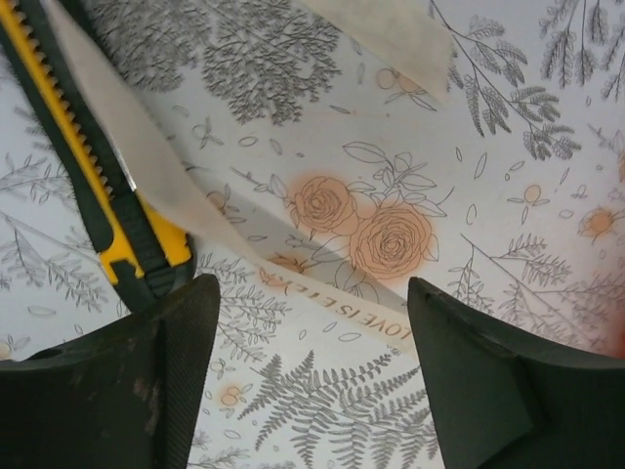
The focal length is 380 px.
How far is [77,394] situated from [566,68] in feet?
0.717

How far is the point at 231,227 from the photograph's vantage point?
0.584 ft

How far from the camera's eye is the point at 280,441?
0.760 feet

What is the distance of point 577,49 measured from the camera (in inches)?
6.77

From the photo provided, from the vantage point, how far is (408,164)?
0.590 ft

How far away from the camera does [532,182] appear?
0.633ft

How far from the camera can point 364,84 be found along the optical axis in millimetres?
164

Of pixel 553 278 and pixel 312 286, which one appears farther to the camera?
pixel 553 278

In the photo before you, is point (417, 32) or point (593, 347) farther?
point (593, 347)

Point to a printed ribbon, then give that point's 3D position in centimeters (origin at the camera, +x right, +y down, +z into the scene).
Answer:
[344,306], at (1.9, 3.8, 20.3)

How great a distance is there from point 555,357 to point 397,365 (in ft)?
0.533

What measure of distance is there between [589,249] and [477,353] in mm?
179

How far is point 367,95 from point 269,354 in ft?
0.460

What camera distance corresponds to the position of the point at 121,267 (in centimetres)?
15.9

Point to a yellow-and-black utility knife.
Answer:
(88, 166)

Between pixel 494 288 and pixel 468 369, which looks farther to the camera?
pixel 494 288

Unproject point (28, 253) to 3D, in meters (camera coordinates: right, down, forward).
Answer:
(-0.125, 0.008, 0.169)

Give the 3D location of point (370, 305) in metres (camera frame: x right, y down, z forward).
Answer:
(0.033, 0.038, 0.205)

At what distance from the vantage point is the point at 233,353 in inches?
8.02
